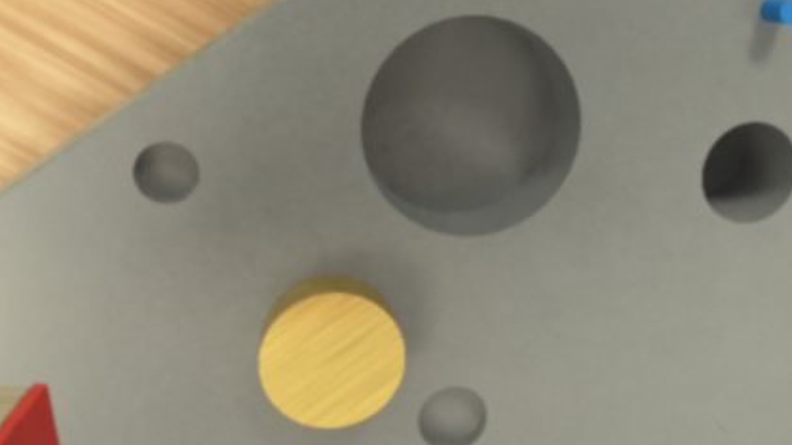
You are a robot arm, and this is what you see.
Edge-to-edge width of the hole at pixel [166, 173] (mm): 11 mm
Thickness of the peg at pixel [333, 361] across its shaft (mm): 25 mm
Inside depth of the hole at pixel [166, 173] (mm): 4 mm
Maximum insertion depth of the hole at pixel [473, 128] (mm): 17 mm
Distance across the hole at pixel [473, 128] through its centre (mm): 40 mm
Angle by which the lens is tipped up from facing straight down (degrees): 17 deg
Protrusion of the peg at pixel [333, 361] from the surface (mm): 9 mm
